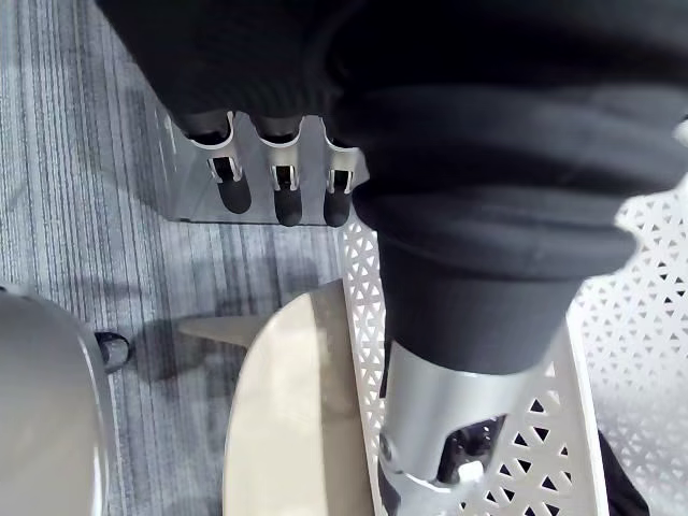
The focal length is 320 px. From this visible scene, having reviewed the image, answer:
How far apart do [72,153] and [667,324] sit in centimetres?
78.1

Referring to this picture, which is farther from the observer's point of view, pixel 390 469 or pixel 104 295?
pixel 104 295

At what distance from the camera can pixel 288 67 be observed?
6.5 cm

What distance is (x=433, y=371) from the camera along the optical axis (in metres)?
0.071

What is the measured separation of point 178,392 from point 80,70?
562mm

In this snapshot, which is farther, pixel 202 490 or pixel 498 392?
pixel 202 490

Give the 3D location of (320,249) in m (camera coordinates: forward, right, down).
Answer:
(0.723, -0.071, -0.041)

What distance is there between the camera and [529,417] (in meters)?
0.128

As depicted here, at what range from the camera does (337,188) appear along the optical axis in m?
0.151

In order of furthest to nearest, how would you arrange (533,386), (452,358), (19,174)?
1. (19,174)
2. (533,386)
3. (452,358)

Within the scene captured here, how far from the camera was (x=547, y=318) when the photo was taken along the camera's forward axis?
0.217 ft

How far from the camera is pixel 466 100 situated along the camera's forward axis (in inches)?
1.91

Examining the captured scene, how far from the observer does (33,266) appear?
0.482 m

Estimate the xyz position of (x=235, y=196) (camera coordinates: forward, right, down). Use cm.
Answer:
(16.3, -5.8, -3.6)

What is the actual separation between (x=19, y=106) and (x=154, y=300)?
359 mm

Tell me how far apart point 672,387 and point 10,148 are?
33.48 inches

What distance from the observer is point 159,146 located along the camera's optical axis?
0.576 metres

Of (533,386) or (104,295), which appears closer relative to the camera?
(533,386)

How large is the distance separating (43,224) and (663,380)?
771 millimetres

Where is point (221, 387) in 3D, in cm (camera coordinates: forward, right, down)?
(57.6, -23.1, 21.1)

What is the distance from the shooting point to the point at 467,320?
0.062m

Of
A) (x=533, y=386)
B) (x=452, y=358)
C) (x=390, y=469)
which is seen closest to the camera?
(x=452, y=358)

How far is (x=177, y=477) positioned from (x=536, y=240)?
661 millimetres
